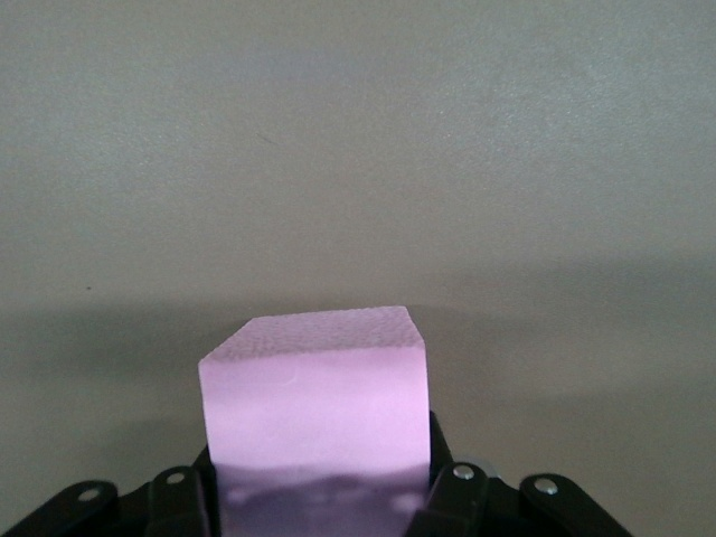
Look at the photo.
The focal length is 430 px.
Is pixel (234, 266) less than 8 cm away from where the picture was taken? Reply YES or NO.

NO

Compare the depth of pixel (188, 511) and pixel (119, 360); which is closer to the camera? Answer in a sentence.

Pixel (188, 511) is nearer.

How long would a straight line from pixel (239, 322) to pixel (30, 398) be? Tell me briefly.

roughly 10.0 cm

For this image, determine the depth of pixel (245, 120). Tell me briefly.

Estimated at 17.6 cm.

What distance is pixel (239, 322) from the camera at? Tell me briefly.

Depth: 18.4 cm.

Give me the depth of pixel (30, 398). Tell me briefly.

18.9 cm or so.

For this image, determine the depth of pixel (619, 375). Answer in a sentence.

That's 18.7 cm.

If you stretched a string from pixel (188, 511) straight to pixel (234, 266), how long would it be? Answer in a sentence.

I get 10.5 cm.

